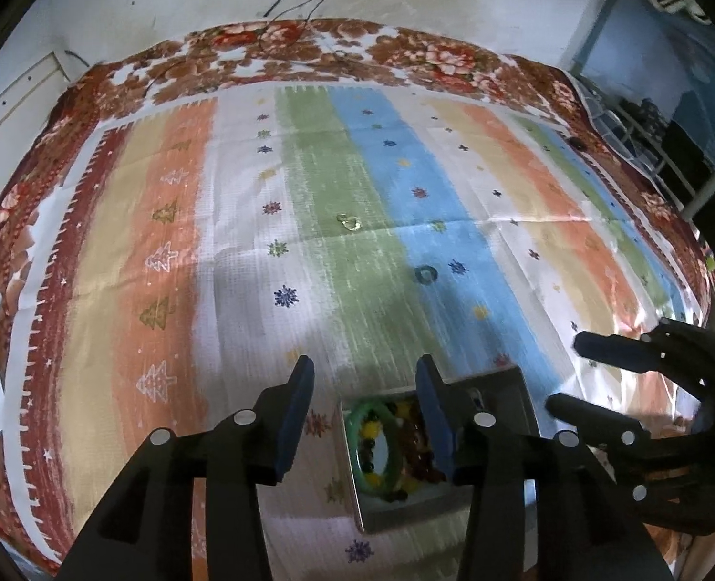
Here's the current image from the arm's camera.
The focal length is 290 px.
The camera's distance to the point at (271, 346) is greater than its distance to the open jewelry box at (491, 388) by 0.054 metres.
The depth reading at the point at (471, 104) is 0.597 metres.
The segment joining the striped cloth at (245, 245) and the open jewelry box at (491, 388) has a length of 0.264 metres.
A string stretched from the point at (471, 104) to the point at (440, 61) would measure 0.245 metres.
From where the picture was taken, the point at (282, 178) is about 0.344 metres away.
